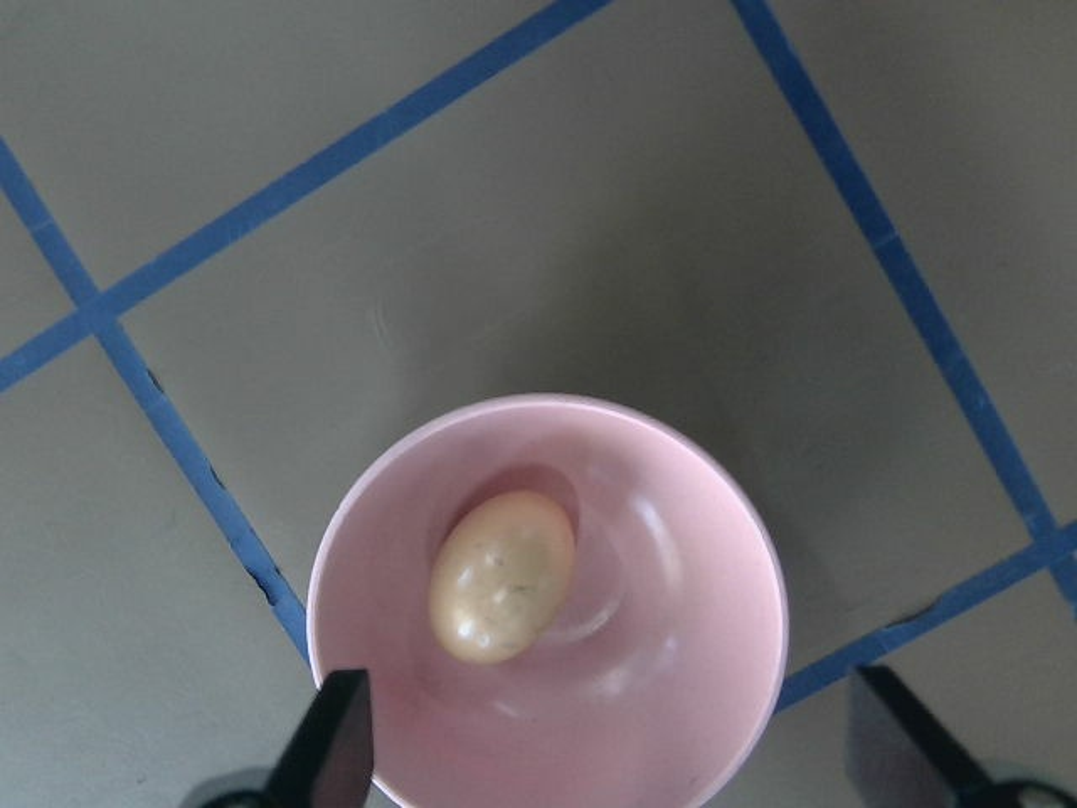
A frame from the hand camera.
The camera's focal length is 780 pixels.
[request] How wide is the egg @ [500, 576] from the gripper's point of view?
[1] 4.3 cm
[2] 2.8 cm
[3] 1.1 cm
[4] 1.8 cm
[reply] [1] 4.3 cm
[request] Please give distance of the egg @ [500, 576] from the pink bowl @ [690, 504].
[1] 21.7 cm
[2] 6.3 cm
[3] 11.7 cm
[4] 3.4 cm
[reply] [2] 6.3 cm
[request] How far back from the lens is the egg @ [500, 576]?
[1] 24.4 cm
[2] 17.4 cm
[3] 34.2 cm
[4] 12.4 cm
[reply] [1] 24.4 cm
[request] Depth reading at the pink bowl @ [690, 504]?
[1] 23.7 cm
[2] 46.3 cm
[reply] [1] 23.7 cm
